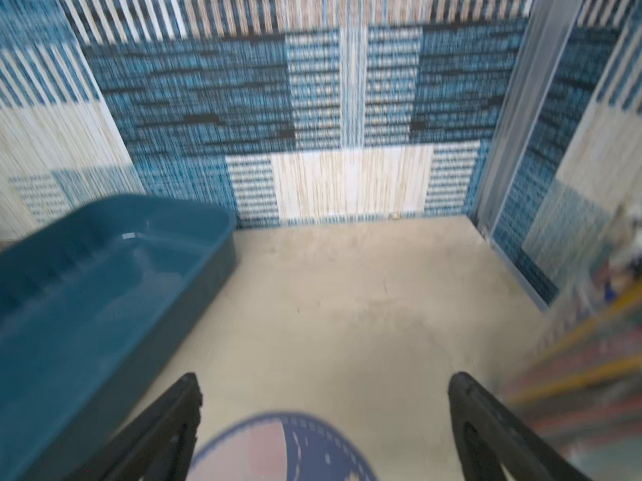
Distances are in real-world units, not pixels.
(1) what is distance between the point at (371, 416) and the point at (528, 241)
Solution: 339 millimeters
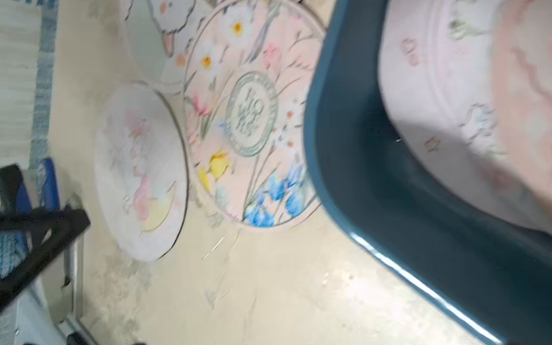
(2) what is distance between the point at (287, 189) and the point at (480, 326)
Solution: 180 millimeters
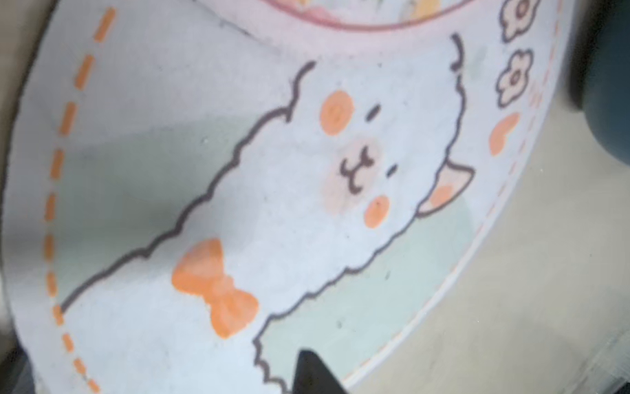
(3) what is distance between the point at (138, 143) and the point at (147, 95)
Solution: 8 millimeters
